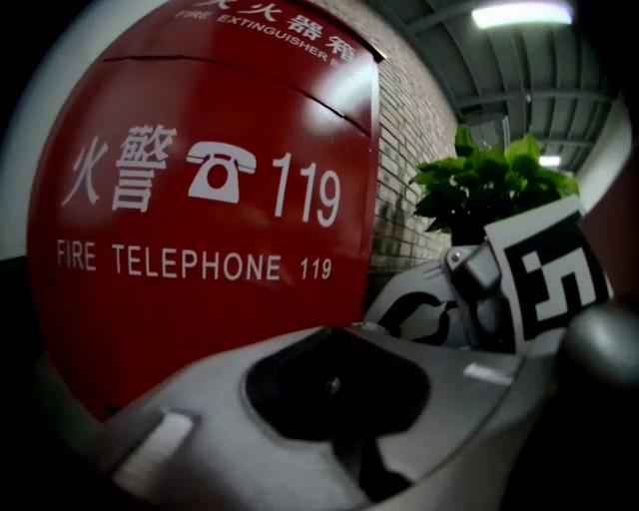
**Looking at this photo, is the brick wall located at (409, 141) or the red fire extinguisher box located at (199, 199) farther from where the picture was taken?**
The brick wall

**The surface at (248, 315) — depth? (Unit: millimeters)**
Around 103 mm

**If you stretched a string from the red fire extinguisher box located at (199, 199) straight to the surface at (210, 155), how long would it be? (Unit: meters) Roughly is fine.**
Around 0.03 m

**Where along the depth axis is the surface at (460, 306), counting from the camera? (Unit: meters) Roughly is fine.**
Around 0.08 m

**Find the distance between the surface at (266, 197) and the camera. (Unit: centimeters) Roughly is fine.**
Around 10 cm

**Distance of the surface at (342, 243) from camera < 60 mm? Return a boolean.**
False

